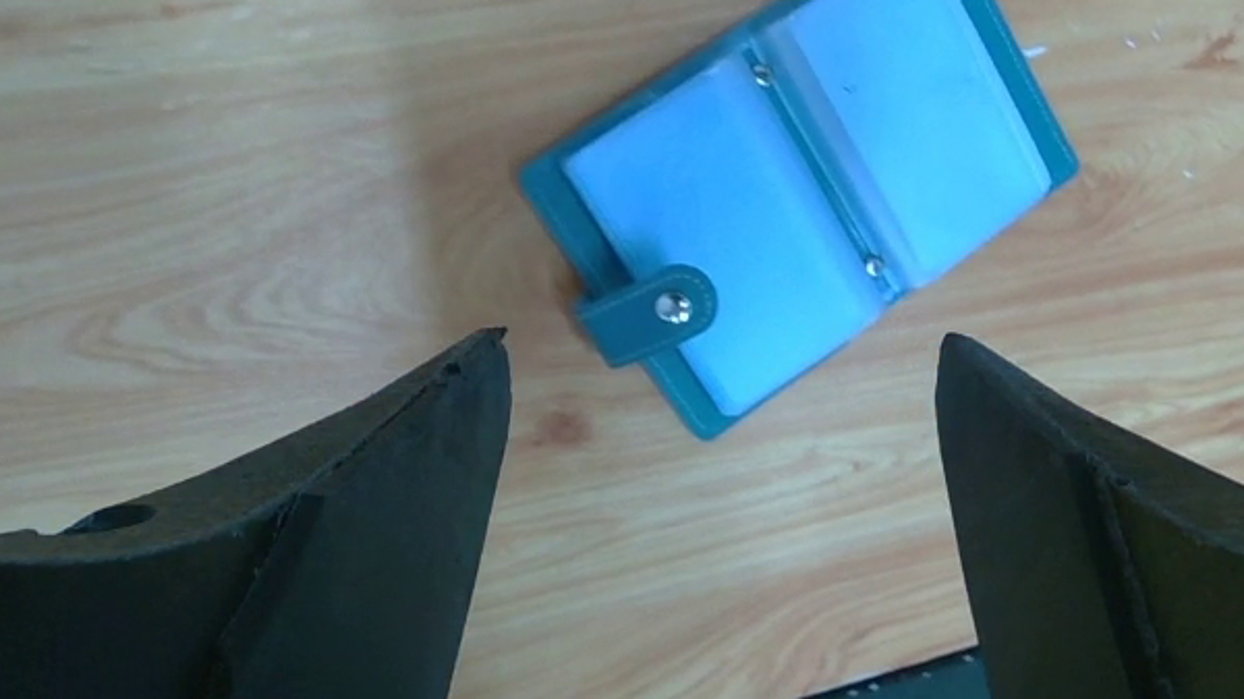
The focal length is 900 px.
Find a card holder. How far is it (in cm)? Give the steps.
Location: (788, 183)
Endpoints: (583, 324), (1013, 39)
Apparent span = √((1013 - 583)² + (324 - 39)²) = 516 px
Actual span ≈ 16.4 cm
Distance from the camera = focal length · actual span / apparent span = 900 · 16.4 / 516 = 28.6 cm
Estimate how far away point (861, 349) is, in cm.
29.9
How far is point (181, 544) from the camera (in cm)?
6.3
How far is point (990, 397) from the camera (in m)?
0.120
